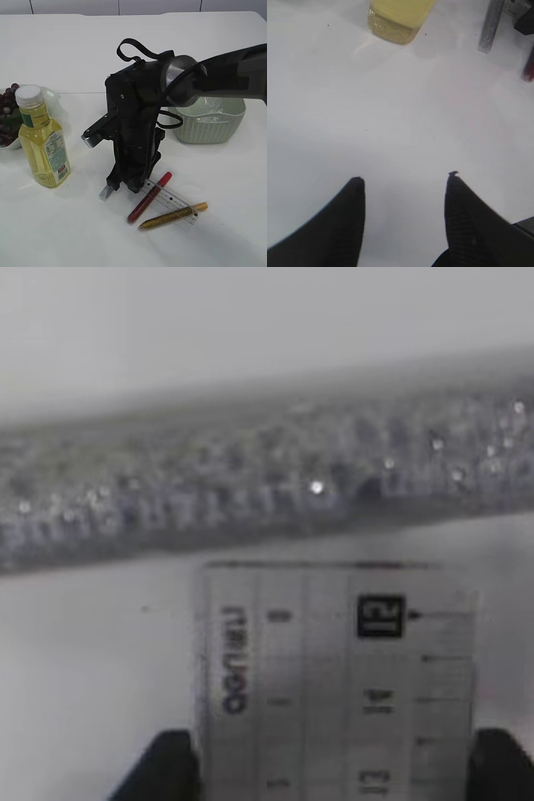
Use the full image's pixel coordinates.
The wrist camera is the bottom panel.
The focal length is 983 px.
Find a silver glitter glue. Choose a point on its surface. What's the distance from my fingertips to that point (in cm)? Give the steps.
Where the fingertips would meet: at (326, 759), depth ≈ 12.1 cm
Silver glitter glue: at (193, 488), depth ≈ 9.8 cm
Forward = object depth - fingertip depth = 9.8 - 12.1 = -2.3 cm
Right of the fingertips ≈ -1.3 cm
Down from the fingertips ≈ -3.2 cm
Straight-line distance = √(forward² + right² + down²) = √((-2.3)² + (-1.3)² + (-3.2)²) = 4.1 cm
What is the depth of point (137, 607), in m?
0.115
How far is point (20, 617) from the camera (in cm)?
11.4
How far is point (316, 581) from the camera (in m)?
0.100
